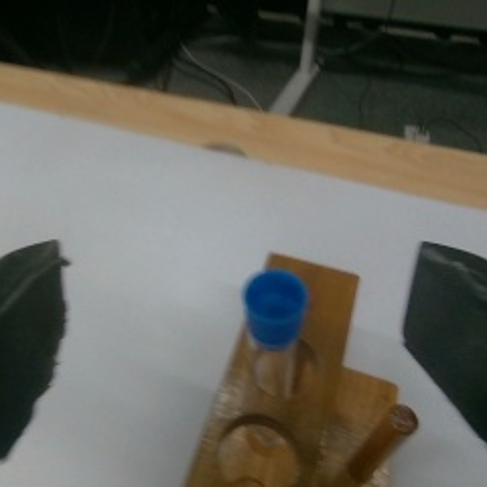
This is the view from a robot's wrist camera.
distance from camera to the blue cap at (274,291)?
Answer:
0.114 meters
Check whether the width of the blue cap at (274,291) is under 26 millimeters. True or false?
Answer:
True
